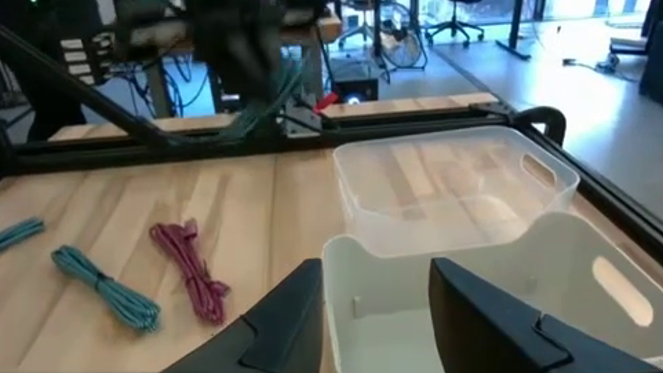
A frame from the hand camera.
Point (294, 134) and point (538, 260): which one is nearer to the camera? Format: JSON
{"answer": "point (538, 260)"}

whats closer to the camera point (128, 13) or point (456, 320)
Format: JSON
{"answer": "point (456, 320)"}

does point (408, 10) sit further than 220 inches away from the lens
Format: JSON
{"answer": false}

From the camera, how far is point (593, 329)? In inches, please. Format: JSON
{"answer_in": 11.9}

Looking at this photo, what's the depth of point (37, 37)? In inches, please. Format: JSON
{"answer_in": 60.0}

